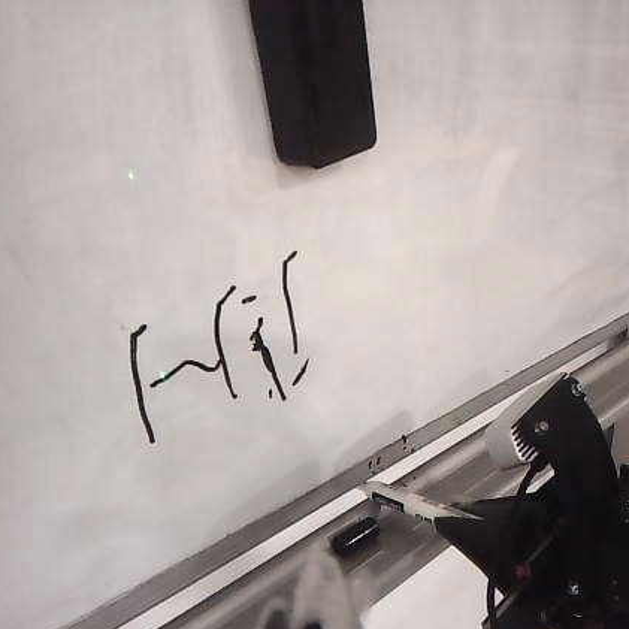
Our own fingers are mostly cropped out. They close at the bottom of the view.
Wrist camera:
Which way to the marker at pixel (x=392, y=496) from the tool tip, left or right? Tell me briefly.
Answer: Right.
Which way to the whiteboard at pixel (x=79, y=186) from the tool tip, left or right? Tell me briefly.
Answer: Left.
Along the gripper's pointing direction, would the whiteboard lie beyond a 20 centimetres advance? True or false?
Answer: False.
What distance along the pointing axis separates the jaws from the marker at pixel (x=392, y=496) (cm)? Tell me briefly.
Answer: Close to 23.1 centimetres.
Does the robot need to move its hand up or down, as its camera sees things, to point at the whiteboard? Tell me briefly.
Answer: Up in the wrist-cam view.
